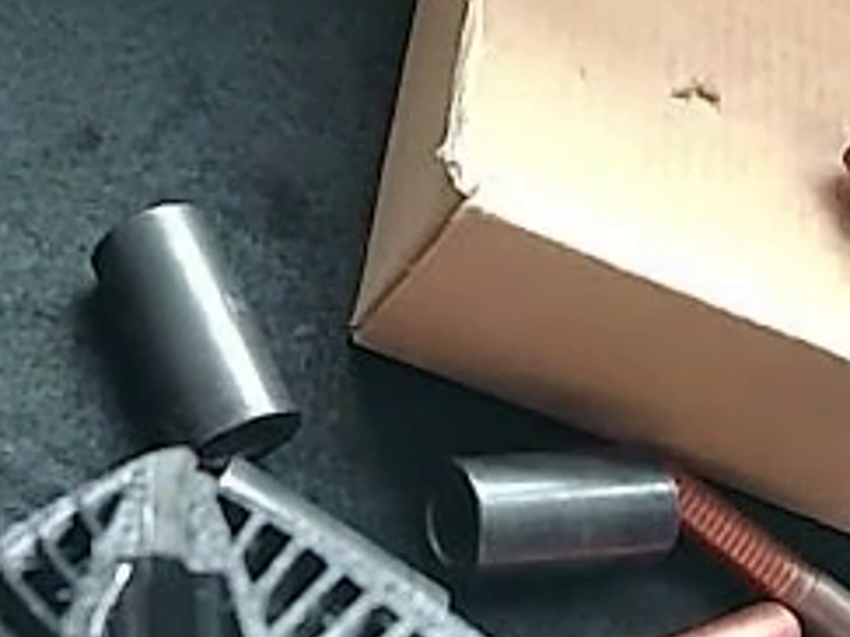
Question: How far is the cardboard box at (743,103) from me, looking through this camera? Use m.
Answer: 0.294 metres.

Question: Can I get the width of the sleeves at (194,330)? Use m.
Answer: 0.018 metres.

Question: Longest side of the sleeves at (194,330) — how long? Use m.
Answer: 0.034 metres.

